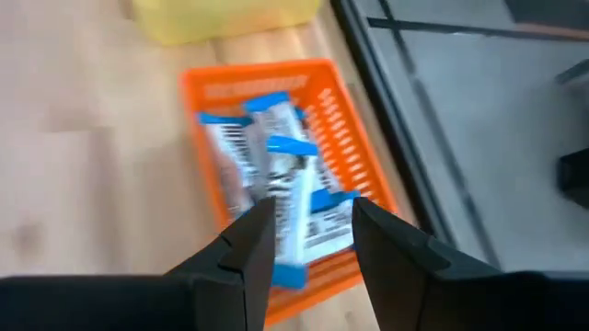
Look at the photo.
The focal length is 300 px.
- What's the approach distance from the fingertips to the orange basket at (219, 86)? In centimeters, please. Roughly is fine.
- approx. 11 centimetres
- Vertical offset of the orange basket at (219, 86) w.r.t. gripper axis, gripper frame. In centimeters, please. Roughly is fine.
- 3 centimetres up
- For the next grasp on the orange basket at (219, 86), shift left or shift right?
- left
